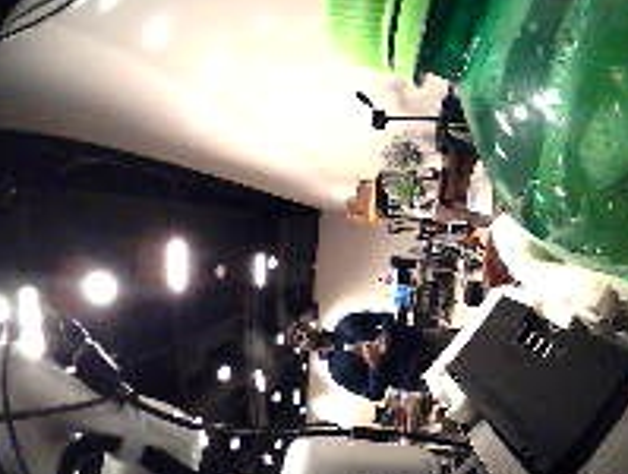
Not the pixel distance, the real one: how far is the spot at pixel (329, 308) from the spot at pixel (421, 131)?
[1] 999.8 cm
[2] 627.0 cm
[2]
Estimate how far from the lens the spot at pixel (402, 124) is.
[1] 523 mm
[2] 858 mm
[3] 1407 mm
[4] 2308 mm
[3]
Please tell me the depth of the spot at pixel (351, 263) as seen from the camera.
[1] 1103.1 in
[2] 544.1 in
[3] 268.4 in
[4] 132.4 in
[3]
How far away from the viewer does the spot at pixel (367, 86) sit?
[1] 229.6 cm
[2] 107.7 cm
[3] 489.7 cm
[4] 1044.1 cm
[2]
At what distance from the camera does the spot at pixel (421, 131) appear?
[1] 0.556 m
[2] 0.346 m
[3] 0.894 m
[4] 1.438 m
[4]
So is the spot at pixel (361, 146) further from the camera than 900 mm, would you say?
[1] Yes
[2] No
[1]
